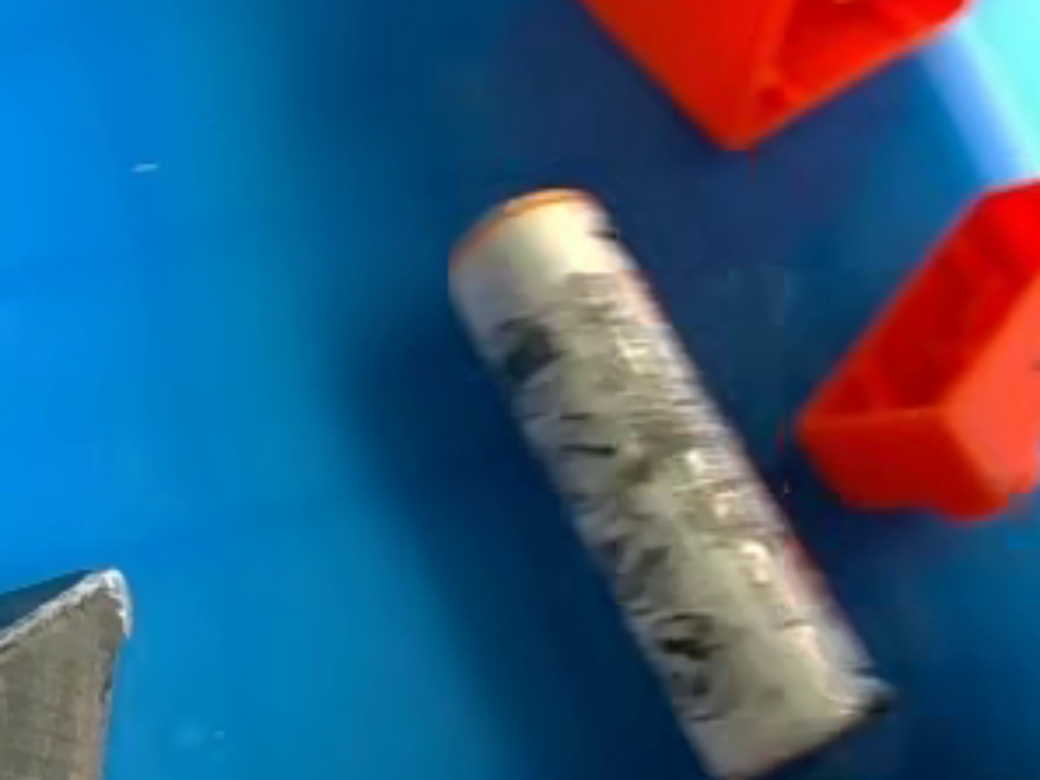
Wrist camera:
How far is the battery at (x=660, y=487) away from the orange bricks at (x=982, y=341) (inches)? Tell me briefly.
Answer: Estimated: 1.1in.
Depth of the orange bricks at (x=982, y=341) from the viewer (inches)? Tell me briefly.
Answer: Around 4.2in.
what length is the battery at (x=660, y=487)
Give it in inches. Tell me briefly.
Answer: It comes to about 2.0in.
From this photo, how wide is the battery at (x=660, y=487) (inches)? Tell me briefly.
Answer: Around 0.6in across.
